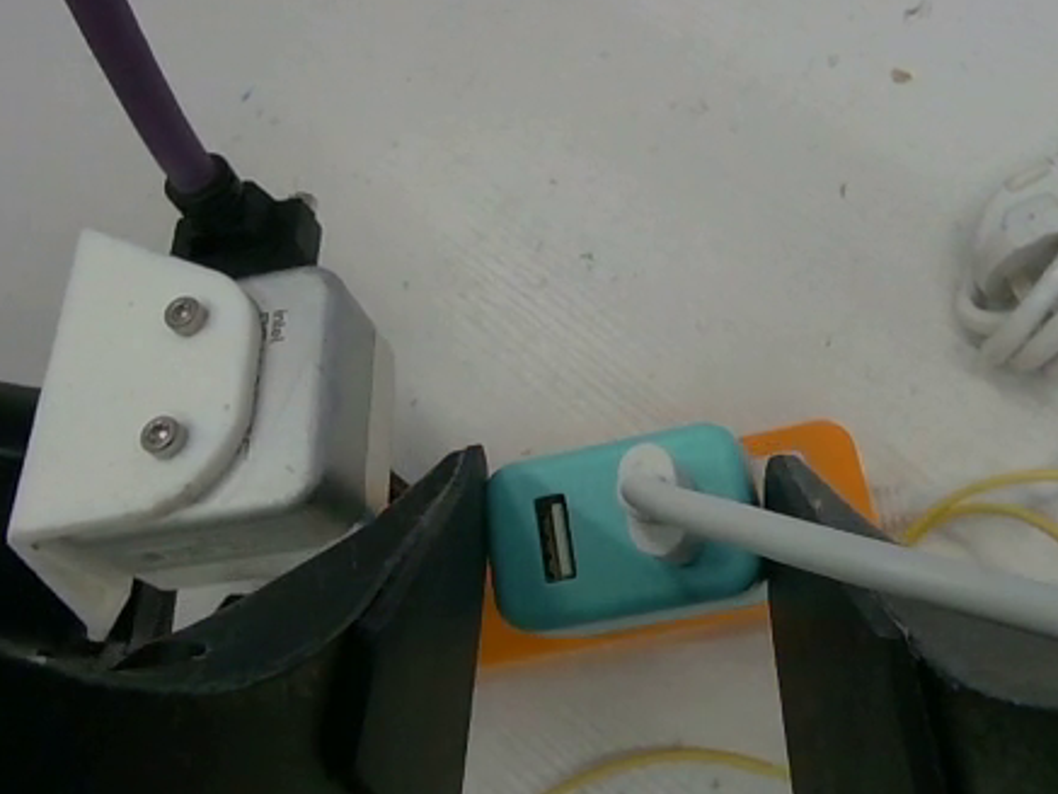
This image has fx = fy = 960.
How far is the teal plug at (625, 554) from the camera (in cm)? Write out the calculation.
Real span ≈ 2.5 cm
Opposite edges: (604, 445), (639, 620)
Span in pixels = sqrt((639 - 604)^2 + (620 - 445)^2) = 178 px
Distance = focal length * real span / span in pixels = 960 * 2.5 / 178 = 13.5 cm
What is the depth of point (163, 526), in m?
0.128
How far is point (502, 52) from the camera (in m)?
0.359
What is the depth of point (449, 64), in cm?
36.1
